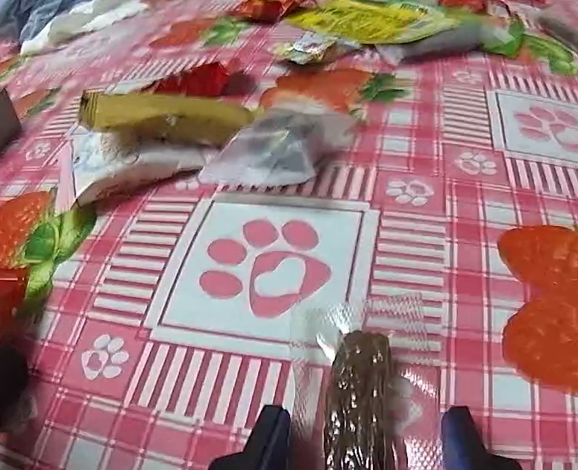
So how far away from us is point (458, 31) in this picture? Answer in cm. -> 27.9 cm
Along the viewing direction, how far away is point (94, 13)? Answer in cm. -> 44.2 cm
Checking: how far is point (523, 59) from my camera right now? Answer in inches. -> 11.1 in
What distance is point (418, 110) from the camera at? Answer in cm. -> 23.3 cm
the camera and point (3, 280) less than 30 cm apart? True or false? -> true
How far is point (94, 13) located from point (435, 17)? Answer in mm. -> 361 mm
